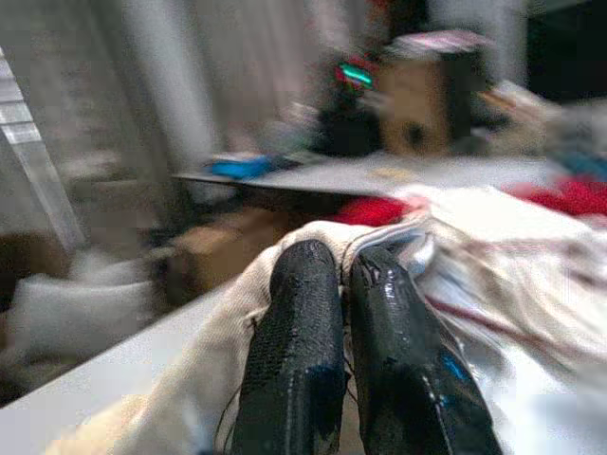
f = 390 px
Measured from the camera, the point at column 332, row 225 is 10.6 centimeters away.
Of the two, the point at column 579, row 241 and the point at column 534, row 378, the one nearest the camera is the point at column 534, row 378.
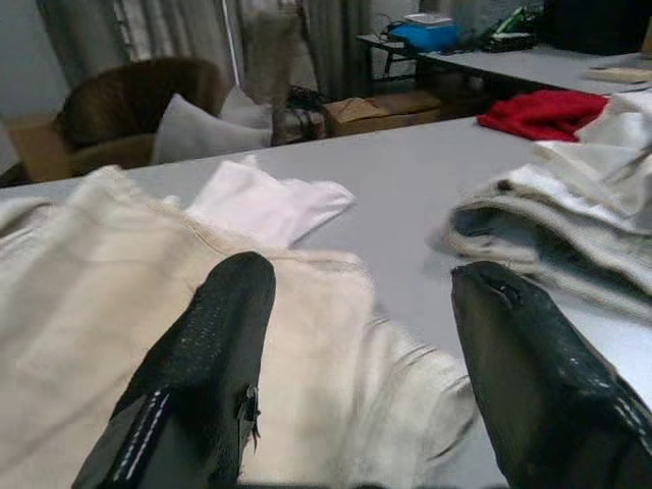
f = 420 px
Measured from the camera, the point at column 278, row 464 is 18.0 centimeters away.
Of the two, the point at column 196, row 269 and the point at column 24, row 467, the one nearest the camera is the point at column 24, row 467.
